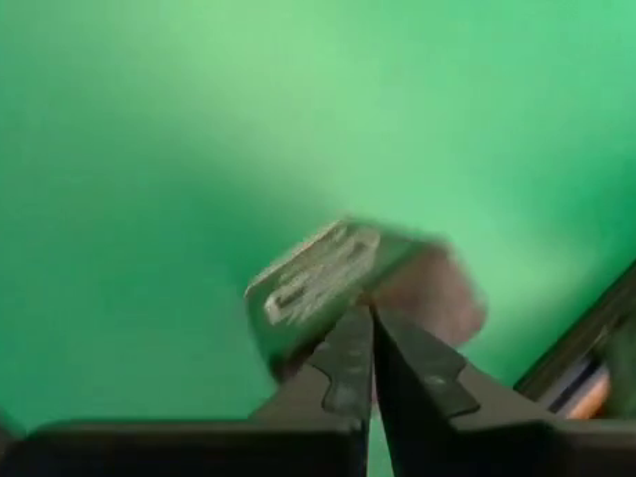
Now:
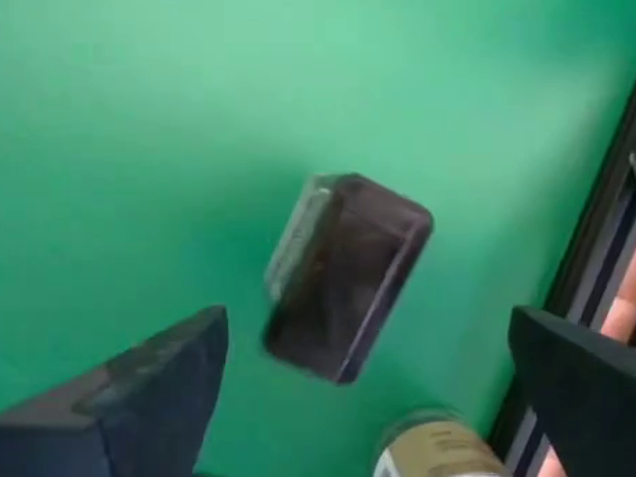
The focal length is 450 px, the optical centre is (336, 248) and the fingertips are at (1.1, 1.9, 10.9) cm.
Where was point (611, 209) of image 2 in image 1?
[578, 359]
